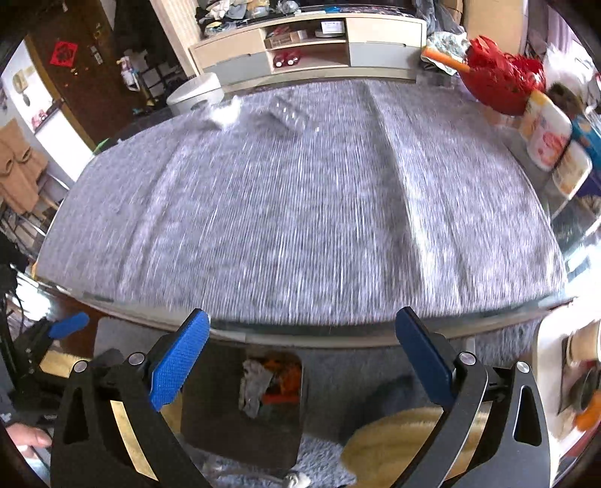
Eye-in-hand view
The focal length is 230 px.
**Could you work out the distance between the surface at (210, 313) and the cabinet at (308, 49)?
A) 1.762 m B) 2.629 m C) 3.921 m**
A)

**Give me the range from the camera to the cabinet at (308, 49).
A) 1.180 m B) 0.633 m**
A)

**Which one's nearer, the surface at (399, 246) or the surface at (214, 116)?
A) the surface at (399, 246) B) the surface at (214, 116)**
A)

